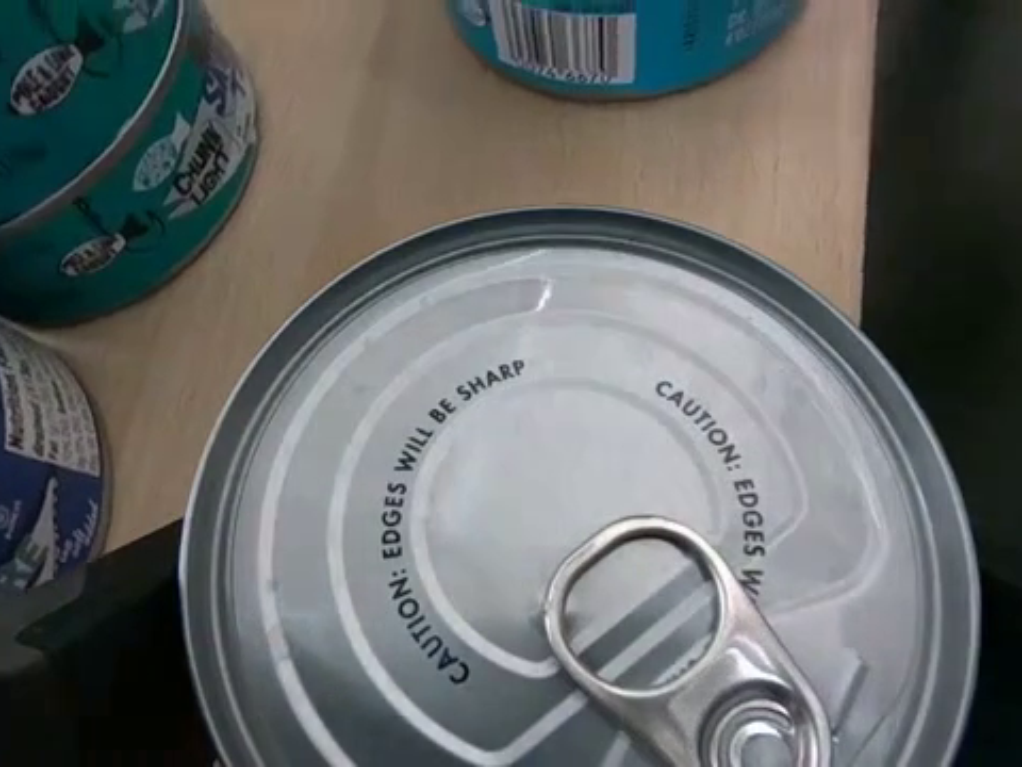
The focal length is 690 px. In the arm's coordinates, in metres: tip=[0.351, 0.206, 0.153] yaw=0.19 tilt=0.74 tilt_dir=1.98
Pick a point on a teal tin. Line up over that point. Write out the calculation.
Teal tin: at (588, 50)
Spot straight below the gripper: (557, 510)
Error right in the image ≈ 0.009 m
Error up in the image ≈ 0.091 m
Image right, in the arm's axes = (cos(yaw), sin(yaw)) = (cos(0.19), sin(0.19)) = (0.982, 0.189)
Image up, in the arm's axes = (-sin(yaw), cos(yaw)) = (-0.189, 0.982)
Move = error right × image right + error up × image up = 0.009 × (0.982, 0.189) + 0.091 × (-0.189, 0.982) = (-0.008, 0.091) m
New position = tip + move = (0.351, 0.206) + (-0.008, 0.091) = (0.343, 0.297) m
Length of the move = √((-0.008)² + 0.091²) = 0.091 m
Lined up before the move (within 0.02 m)? 0.091 ≥ 0.02, so no
